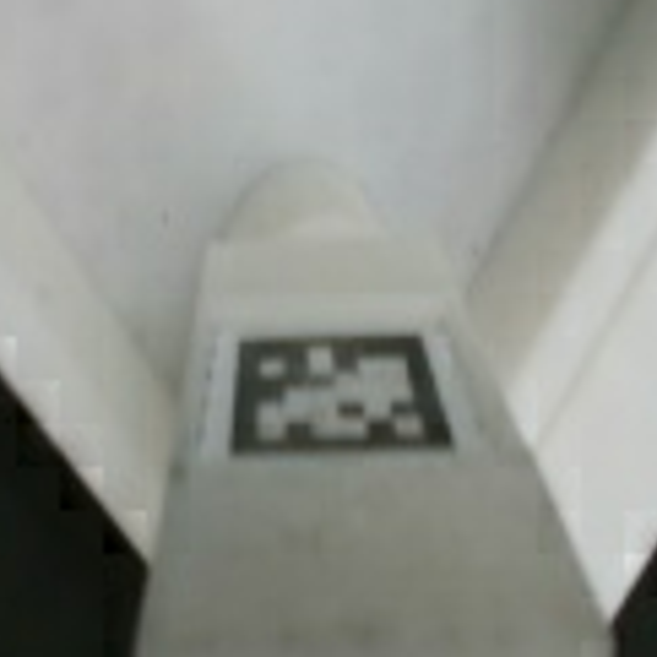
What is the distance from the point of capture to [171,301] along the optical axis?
144mm

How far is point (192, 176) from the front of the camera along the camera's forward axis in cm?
14.1

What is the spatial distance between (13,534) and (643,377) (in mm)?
104

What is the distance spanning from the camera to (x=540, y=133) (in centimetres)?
14.9

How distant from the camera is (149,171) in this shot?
14.0cm

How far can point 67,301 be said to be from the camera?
0.129 m

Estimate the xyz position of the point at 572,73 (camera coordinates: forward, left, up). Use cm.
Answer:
(14.8, -4.1, 2.4)

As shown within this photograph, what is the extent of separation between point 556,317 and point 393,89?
3.5 cm

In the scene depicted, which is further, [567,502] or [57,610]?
[57,610]

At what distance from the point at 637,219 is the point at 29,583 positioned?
106mm

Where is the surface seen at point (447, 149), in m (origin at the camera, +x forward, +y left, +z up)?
(0.147, -0.020, 0.017)

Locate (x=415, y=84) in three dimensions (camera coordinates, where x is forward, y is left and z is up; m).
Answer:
(0.145, -0.014, 0.023)

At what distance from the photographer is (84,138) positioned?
0.451 feet

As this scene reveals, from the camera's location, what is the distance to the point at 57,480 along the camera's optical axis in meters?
0.147

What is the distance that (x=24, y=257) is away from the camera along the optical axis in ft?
0.405

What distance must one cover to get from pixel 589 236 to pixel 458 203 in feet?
0.089

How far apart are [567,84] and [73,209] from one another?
0.084 meters

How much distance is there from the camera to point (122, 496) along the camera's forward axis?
0.405 feet

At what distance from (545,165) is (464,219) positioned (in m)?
0.014
